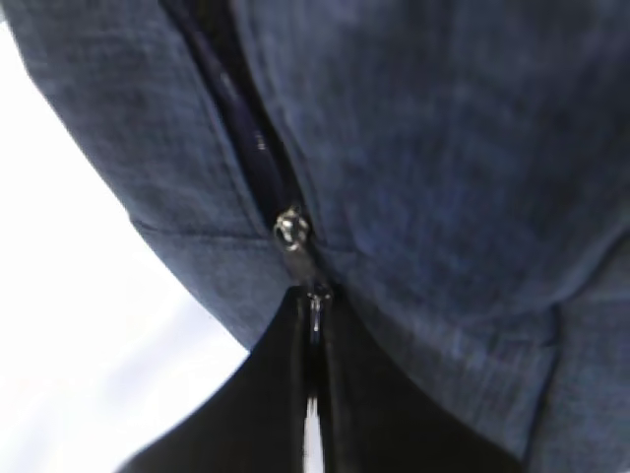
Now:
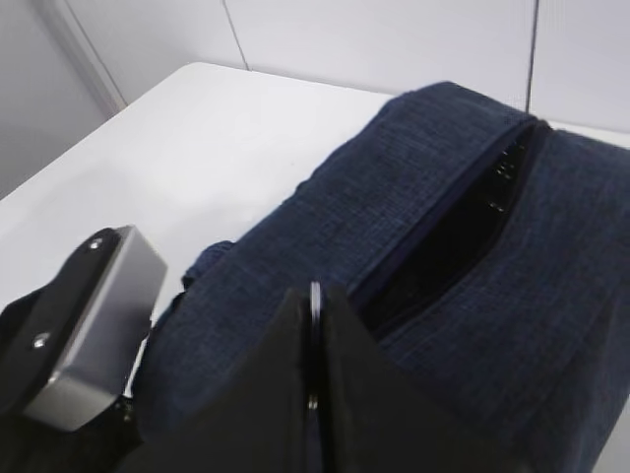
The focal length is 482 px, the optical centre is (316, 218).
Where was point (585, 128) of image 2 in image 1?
out of view
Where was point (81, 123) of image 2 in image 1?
out of view
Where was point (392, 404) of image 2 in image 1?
on the gripper
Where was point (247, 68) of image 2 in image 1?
out of view
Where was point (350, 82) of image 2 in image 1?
out of view
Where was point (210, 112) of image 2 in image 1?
out of view
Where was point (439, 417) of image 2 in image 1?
on the gripper
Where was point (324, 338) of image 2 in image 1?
on the gripper
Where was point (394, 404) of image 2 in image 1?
on the gripper
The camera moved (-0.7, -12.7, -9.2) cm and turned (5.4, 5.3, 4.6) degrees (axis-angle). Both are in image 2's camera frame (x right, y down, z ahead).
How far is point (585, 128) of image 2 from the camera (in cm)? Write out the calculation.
Same point in image 1: out of view, so can't triangulate
Depth by eye: about 46.0 cm
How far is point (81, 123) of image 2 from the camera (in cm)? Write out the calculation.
Same point in image 1: out of view, so can't triangulate
Depth by eye: about 107.5 cm
